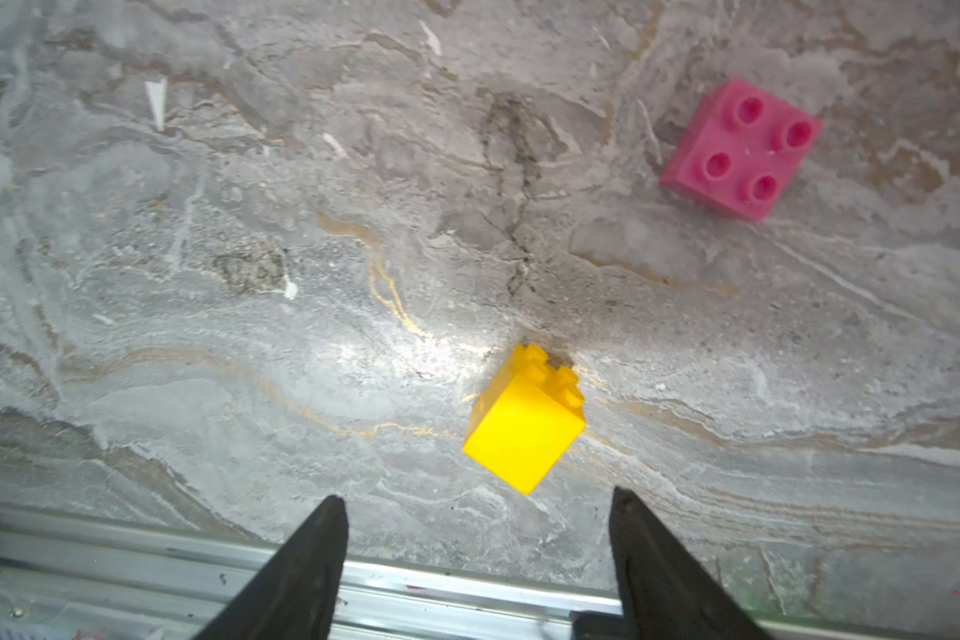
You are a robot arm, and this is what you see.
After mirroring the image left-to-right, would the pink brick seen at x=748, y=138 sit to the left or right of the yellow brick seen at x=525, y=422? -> left
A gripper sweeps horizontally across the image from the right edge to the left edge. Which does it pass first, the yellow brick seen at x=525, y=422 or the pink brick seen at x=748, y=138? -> the pink brick
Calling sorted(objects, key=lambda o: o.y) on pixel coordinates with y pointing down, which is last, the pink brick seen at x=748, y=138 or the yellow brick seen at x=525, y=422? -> the yellow brick
